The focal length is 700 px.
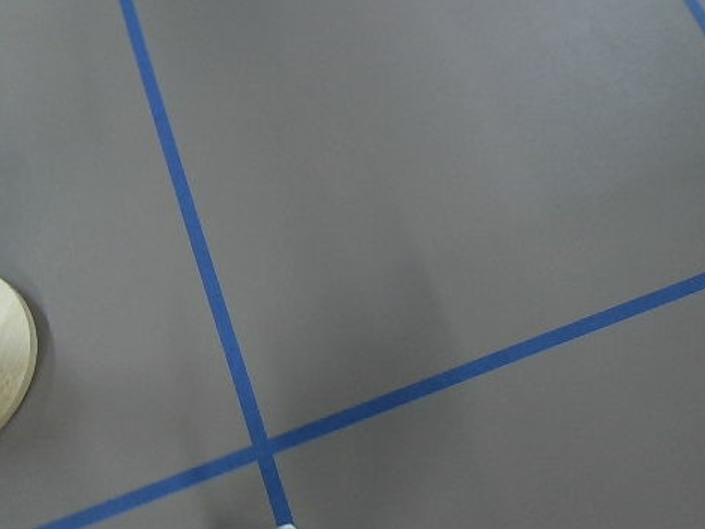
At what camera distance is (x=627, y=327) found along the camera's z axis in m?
0.437

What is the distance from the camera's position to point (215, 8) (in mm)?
535

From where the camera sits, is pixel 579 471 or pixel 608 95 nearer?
pixel 579 471

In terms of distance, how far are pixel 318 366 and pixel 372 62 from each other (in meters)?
0.226

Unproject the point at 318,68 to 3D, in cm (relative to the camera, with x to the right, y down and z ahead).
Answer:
(-2.4, -14.3, 51.3)

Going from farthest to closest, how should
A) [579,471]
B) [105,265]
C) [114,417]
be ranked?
[105,265] > [114,417] > [579,471]

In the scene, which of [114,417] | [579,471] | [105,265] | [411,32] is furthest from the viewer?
[411,32]

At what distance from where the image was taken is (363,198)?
47.8 cm

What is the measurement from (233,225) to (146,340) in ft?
0.311

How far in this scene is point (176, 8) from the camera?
21.16 inches

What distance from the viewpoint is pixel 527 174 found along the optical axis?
475mm

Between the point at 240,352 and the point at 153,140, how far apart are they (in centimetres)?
16.9

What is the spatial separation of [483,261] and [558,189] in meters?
0.074

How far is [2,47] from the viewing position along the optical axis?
0.536m

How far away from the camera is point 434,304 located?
0.450 metres

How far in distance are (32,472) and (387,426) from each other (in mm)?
220

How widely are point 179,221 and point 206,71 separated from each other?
118 millimetres

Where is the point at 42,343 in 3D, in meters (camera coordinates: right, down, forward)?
(-0.200, 0.052, 0.460)

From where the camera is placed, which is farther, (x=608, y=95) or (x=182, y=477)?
(x=608, y=95)

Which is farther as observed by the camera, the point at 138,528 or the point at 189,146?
the point at 189,146

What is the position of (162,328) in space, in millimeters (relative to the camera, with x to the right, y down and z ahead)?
(-123, 42, 458)

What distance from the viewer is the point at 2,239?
0.485 metres

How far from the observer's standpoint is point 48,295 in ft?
1.542
